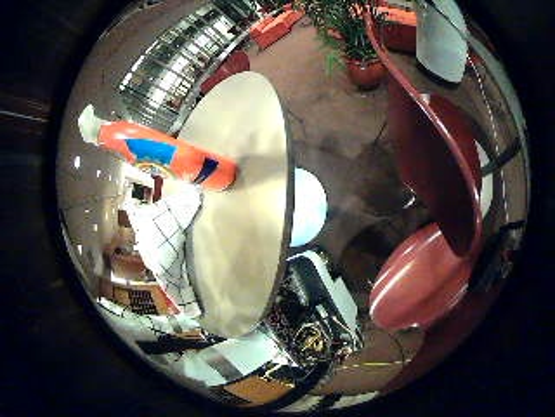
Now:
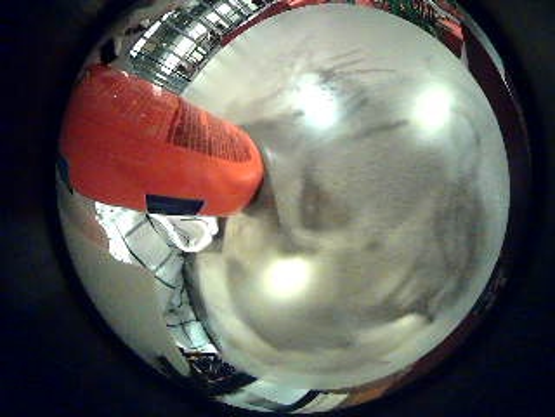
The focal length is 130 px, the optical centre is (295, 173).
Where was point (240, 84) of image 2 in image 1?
[207, 142]
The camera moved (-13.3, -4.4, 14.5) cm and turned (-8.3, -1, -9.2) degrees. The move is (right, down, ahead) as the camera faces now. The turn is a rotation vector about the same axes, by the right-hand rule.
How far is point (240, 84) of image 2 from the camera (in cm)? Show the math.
Match in image 1: (207, 142)
Lens distortion: too large to triangulate
Depth ≈ 13.8 cm
